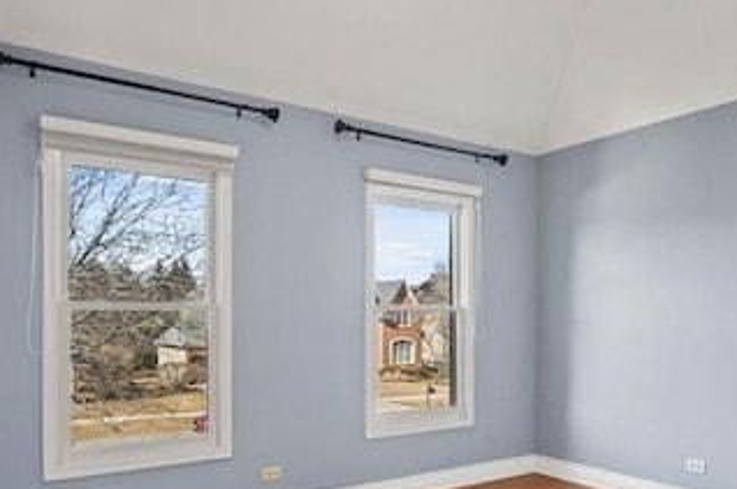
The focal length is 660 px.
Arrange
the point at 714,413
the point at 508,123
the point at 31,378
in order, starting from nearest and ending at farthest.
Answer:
1. the point at 31,378
2. the point at 714,413
3. the point at 508,123

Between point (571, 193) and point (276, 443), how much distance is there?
9.43ft

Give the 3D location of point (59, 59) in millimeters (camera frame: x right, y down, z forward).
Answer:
(-1526, -897, 3515)

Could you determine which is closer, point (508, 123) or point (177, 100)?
point (177, 100)

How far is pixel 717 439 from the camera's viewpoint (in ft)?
12.8

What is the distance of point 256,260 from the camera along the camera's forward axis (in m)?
3.98

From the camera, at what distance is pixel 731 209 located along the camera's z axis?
13.2ft

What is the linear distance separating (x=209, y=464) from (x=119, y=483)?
0.49 meters

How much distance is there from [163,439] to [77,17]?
2206 mm

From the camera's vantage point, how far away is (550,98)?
4.96 m

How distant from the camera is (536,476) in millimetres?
4953

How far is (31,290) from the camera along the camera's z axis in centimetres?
332

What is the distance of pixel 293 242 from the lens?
4126mm

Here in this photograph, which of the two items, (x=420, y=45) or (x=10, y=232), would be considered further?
(x=420, y=45)

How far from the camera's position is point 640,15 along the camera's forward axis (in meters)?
4.16

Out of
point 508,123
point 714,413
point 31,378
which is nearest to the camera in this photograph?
point 31,378

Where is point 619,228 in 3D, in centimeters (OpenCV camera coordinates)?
(179, -10, 467)

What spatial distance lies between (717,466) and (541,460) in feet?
4.81

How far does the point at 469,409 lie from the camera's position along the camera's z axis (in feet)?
15.8

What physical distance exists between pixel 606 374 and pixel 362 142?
93.2 inches

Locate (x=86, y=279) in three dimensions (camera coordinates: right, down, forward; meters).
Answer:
(-1.46, 0.20, 3.54)

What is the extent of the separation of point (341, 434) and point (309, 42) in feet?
7.79

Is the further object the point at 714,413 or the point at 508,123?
the point at 508,123
